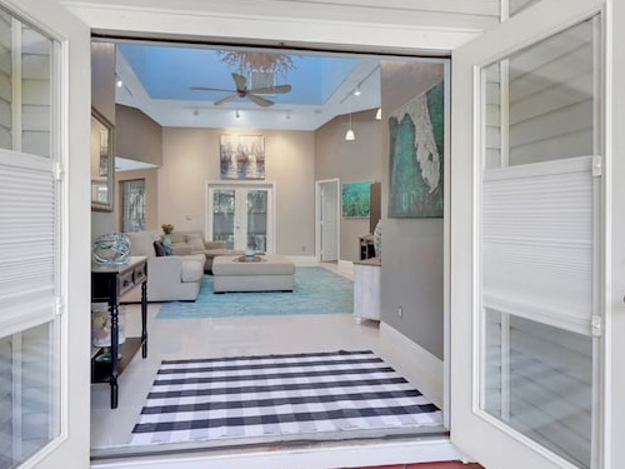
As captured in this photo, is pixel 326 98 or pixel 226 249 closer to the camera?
pixel 326 98

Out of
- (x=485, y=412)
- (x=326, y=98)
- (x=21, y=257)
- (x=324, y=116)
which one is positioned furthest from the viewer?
(x=324, y=116)

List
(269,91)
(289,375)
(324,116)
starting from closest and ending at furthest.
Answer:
(289,375) < (269,91) < (324,116)

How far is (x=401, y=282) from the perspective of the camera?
3220 mm

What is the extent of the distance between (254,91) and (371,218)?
3847mm

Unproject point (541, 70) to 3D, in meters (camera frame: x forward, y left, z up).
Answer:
(1.56, -0.92, 0.67)

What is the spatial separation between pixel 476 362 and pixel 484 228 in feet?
1.99

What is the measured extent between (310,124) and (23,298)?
8402mm

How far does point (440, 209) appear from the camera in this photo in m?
2.54

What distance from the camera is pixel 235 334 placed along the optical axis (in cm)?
362

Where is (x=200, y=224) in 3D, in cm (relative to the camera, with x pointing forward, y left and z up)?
(894, 285, 25)

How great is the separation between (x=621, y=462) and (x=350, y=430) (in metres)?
1.06

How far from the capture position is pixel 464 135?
5.72ft

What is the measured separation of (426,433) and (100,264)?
2.02 m

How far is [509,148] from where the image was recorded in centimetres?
168

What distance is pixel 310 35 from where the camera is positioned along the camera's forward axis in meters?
1.67

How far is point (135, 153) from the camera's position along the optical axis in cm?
760

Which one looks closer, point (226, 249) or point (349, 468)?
point (349, 468)

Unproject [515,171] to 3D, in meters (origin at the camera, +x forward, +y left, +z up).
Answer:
(1.57, -0.83, 0.26)

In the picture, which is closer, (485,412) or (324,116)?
(485,412)

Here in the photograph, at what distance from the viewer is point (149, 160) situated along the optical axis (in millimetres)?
8104

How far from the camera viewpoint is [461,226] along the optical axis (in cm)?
177

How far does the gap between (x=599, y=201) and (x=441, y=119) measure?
1357 millimetres
